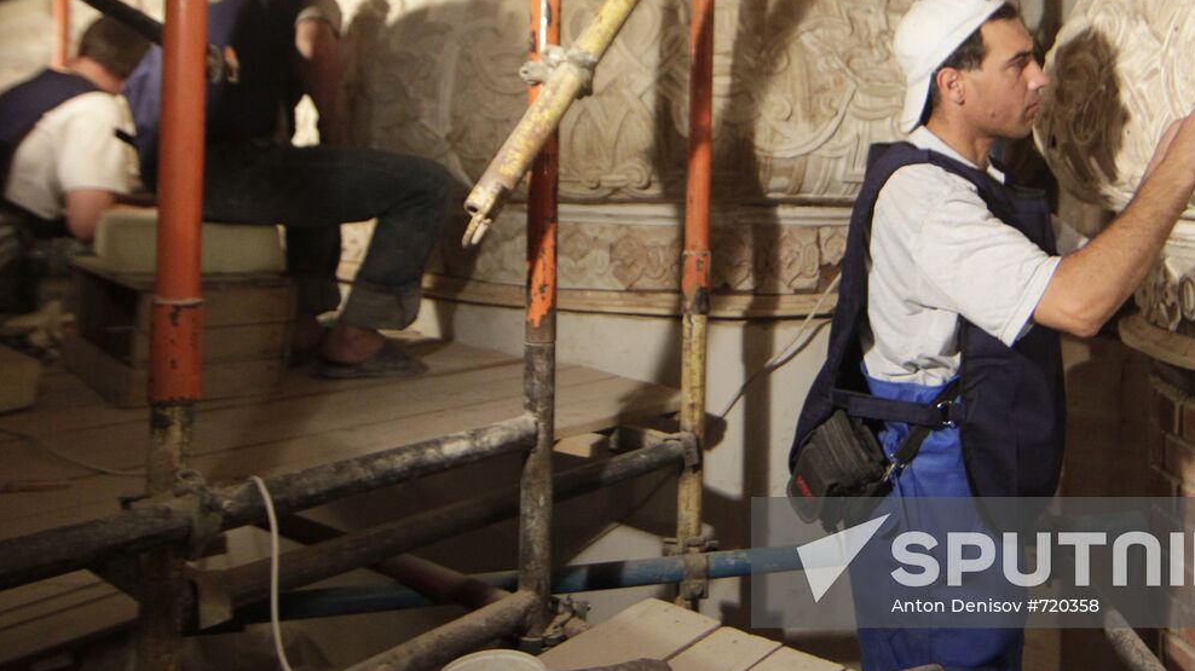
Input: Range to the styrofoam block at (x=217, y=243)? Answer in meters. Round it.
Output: 2.5
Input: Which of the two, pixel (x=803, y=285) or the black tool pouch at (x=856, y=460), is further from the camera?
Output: pixel (x=803, y=285)
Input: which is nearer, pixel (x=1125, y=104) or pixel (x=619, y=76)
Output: pixel (x=1125, y=104)
